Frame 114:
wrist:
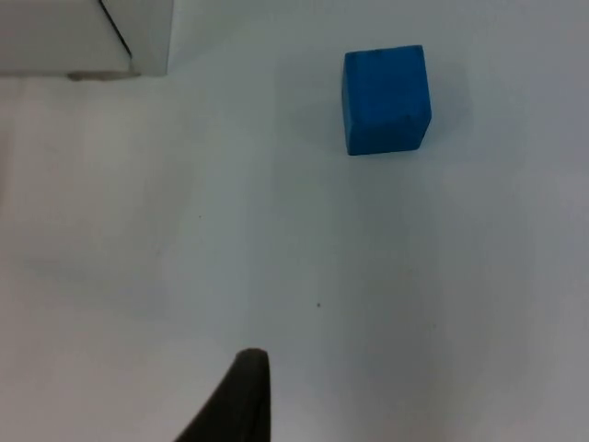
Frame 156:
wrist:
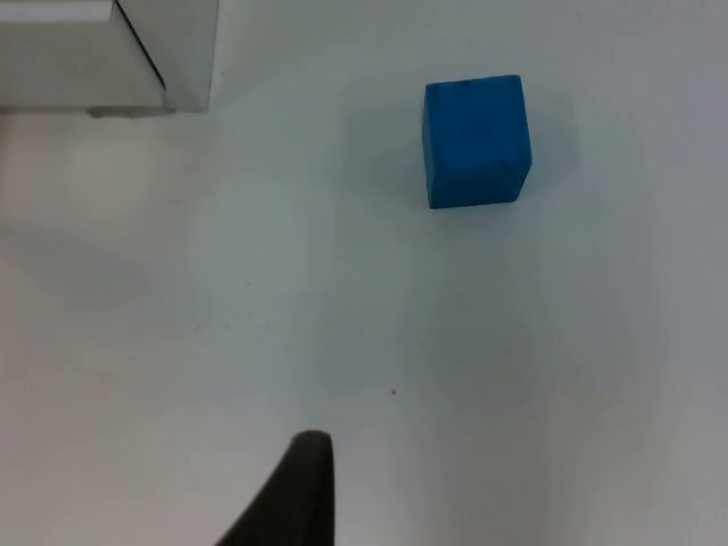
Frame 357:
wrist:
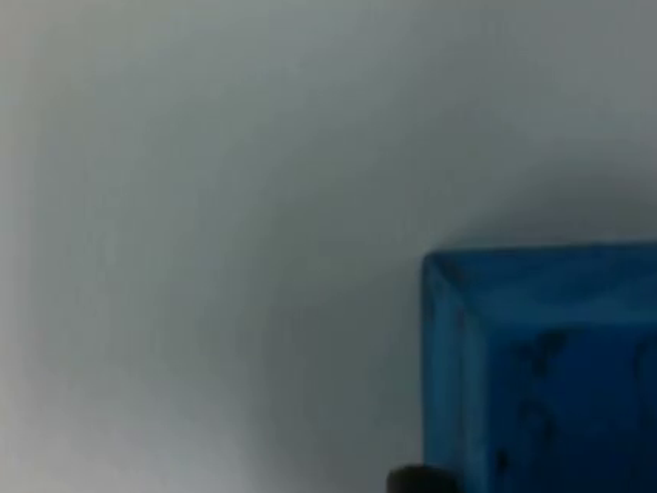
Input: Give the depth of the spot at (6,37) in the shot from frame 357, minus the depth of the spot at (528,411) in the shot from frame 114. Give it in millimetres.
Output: -203 mm
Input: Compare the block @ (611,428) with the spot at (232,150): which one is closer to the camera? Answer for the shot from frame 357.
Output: the block @ (611,428)
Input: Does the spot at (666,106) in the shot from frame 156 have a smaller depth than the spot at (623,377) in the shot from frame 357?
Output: no
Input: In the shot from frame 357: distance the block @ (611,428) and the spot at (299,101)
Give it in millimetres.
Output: 66 mm
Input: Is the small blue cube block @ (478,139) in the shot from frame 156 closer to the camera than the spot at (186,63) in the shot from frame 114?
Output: yes
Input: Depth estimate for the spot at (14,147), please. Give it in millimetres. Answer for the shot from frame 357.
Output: 134 mm
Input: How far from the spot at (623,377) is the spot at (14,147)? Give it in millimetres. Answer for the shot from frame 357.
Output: 89 mm
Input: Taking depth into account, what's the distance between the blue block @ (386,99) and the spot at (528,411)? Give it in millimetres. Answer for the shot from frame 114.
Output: 205 mm
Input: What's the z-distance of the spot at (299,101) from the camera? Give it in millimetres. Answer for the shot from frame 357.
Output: 134 mm
